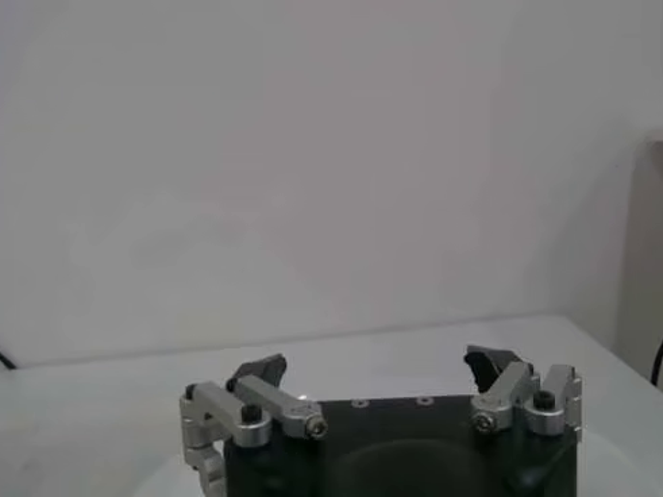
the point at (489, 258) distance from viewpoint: 21.5in
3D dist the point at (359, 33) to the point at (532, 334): 15.4in
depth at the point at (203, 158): 21.0in
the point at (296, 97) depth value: 20.1in
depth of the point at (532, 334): 19.8in
